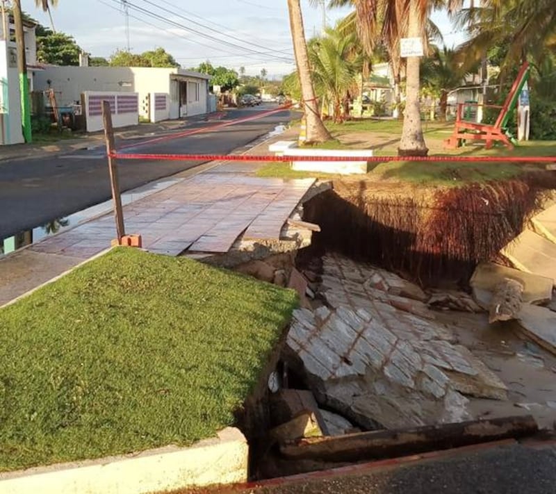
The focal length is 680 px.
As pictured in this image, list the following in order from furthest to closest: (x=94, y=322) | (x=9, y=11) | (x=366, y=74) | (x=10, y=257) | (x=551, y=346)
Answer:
(x=366, y=74), (x=9, y=11), (x=551, y=346), (x=10, y=257), (x=94, y=322)

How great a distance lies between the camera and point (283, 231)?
787 centimetres

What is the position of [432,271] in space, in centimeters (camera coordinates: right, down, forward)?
(263, 41, 1159)

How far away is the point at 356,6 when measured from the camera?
1363cm

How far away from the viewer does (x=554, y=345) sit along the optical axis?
855 cm

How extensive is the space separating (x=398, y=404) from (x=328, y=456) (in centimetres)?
225

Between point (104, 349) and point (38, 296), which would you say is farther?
point (38, 296)

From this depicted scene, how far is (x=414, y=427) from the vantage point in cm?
417

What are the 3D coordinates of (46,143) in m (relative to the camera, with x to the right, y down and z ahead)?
(-8.01, -3.59, 23.66)

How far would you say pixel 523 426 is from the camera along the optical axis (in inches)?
171

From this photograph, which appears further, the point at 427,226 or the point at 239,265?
the point at 427,226

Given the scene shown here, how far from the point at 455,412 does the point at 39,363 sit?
4.10 m

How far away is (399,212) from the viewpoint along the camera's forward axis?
37.5ft

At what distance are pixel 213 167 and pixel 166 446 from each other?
12.9m

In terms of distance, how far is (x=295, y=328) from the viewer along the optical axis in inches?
242

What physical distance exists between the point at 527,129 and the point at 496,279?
452 inches

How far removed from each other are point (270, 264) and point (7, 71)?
18.2 metres

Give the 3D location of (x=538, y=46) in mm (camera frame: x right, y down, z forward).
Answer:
(8646, -6672, 22672)

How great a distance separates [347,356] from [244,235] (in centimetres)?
187

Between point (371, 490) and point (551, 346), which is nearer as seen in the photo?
point (371, 490)

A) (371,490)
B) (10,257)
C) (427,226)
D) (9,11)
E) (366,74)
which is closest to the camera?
(371,490)

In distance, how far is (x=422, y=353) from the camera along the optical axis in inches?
297

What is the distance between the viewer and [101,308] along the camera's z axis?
14.8ft
